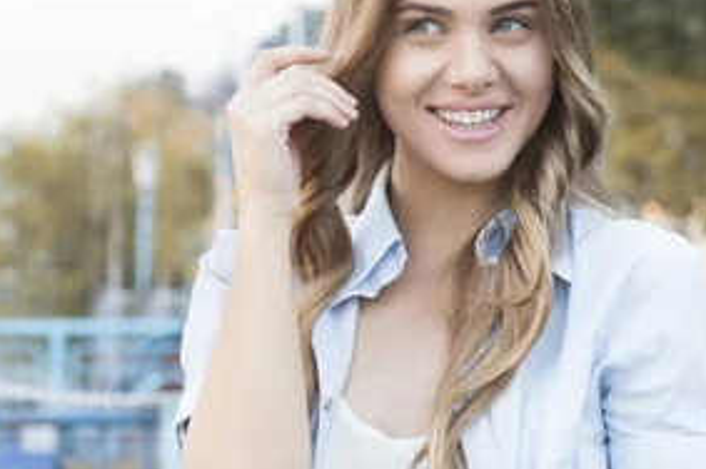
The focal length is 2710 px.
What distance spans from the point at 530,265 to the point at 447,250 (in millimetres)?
149

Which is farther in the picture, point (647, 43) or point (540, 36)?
point (647, 43)

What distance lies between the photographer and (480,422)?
253 cm

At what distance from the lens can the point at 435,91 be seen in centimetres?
264

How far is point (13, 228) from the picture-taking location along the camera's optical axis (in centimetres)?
7871

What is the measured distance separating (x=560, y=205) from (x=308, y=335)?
0.92 ft

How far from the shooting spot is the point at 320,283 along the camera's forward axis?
2.68m

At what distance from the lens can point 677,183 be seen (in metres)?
39.7

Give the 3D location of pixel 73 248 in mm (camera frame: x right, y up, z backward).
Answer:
(-8036, -394, -78298)

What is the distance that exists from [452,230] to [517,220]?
0.09m

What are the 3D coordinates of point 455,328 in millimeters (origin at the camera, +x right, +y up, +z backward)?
(99, -91, -2638)

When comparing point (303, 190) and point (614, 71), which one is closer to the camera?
point (303, 190)

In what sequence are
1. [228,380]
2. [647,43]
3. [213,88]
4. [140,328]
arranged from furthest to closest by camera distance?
[213,88], [647,43], [140,328], [228,380]

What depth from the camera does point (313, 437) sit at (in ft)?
8.57

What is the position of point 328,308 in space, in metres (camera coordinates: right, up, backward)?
(-0.02, -0.07, -2.67)

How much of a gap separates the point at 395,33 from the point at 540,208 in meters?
0.22

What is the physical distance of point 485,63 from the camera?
2.60 metres

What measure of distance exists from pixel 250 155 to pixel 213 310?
0.16m

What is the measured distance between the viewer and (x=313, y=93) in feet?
8.67

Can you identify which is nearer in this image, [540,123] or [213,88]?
[540,123]

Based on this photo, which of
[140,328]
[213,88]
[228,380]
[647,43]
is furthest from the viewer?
[213,88]

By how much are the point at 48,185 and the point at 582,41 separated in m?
75.3

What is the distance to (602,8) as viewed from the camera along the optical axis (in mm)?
21893
